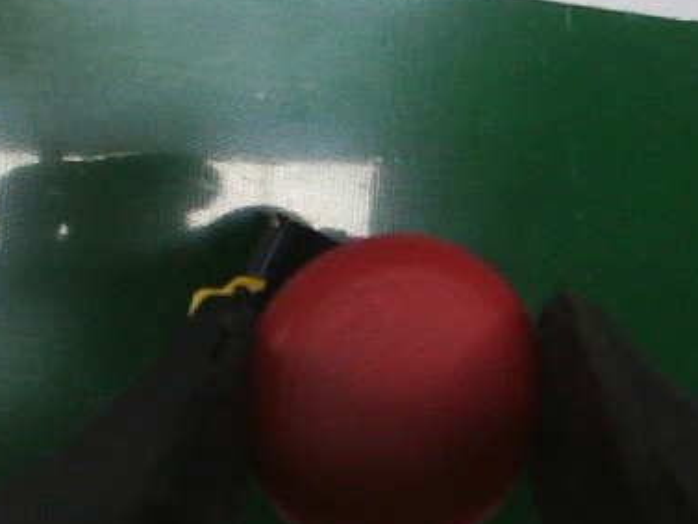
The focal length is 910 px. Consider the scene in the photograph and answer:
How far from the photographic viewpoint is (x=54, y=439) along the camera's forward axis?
17.8cm

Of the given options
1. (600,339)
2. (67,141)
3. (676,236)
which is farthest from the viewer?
(676,236)

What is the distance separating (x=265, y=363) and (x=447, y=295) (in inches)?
0.98

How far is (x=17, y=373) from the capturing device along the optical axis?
17.6 cm

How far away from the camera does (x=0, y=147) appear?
0.566ft

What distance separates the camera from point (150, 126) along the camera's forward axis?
17.8 centimetres

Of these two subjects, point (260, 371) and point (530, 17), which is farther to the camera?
point (530, 17)

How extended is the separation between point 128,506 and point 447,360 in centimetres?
5.1

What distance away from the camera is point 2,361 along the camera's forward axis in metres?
0.175

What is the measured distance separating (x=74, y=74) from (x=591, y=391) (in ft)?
0.389

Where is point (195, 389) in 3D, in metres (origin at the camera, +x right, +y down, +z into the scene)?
(-0.016, 0.013, 0.097)

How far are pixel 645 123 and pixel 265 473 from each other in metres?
0.123

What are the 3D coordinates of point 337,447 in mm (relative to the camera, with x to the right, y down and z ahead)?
(-1, 22, 115)

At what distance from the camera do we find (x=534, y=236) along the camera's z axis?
0.195m

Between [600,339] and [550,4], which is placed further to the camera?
[550,4]

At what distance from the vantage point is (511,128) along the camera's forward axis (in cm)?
19.2

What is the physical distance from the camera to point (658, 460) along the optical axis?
8.4 cm

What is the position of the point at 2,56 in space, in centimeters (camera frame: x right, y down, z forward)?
(-6.5, -3.9, 17.1)

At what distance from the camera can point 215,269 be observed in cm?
18.2

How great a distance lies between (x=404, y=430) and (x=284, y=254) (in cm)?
5.4

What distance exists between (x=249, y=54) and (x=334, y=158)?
27 mm

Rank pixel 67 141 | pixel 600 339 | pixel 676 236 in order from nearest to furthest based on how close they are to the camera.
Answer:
pixel 600 339
pixel 67 141
pixel 676 236

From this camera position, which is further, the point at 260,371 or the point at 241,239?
the point at 241,239
